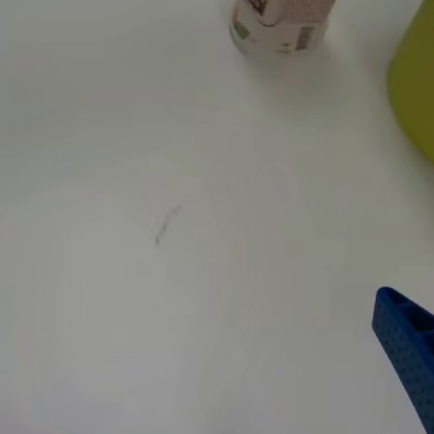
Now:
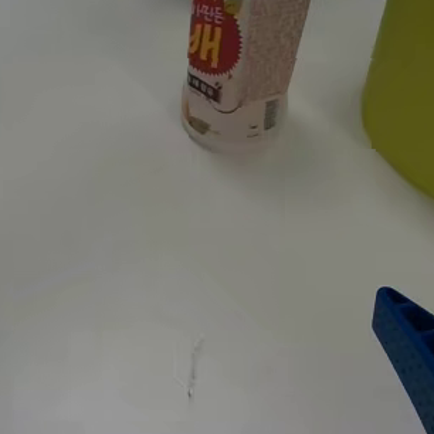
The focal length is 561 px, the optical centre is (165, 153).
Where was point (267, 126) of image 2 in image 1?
[298, 48]
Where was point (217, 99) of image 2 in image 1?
[261, 12]
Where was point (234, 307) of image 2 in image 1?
[218, 182]
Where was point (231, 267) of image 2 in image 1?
[227, 152]
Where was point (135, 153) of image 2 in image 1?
[181, 38]
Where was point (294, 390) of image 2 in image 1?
[240, 255]
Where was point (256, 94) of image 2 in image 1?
[294, 17]
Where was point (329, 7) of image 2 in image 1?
out of view
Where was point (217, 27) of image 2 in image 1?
out of view
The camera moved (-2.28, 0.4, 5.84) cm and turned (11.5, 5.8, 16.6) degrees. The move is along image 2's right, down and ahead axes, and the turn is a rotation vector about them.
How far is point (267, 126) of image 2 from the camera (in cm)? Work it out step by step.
Same point in image 1: (298, 48)
Lens distortion: small
Corrected for the turn = (298, 48) rotated by (-11.5, -5.8, -16.6) degrees = (219, 137)
Parallax in x = 219 - 267 = -48 px
Pixels from centre = 219 - 165 = 54 px
Depth = (focal length · move right - pixels from centre · move ahead) / parallax = (561 · (-2.28) - 54 · 5.84) / (-48) = (-1279.08 - 315.36) / (-48) = -1594.44 / (-48) = 33.2 cm
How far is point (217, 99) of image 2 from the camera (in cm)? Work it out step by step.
Same point in image 1: (261, 12)
Lens distortion: small
Corrected for the turn = (261, 12) rotated by (-11.5, -5.8, -16.6) degrees = (175, 114)
Parallax in x = 175 - 217 = -42 px
Pixels from centre = 175 - 165 = 10 px
Depth = (focal length · move right - pixels from centre · move ahead) / parallax = (561 · (-2.28) - 10 · 5.84) / (-42) = (-1279.08 - 58.4) / (-42) = -1337.48 / (-42) = 31.8 cm
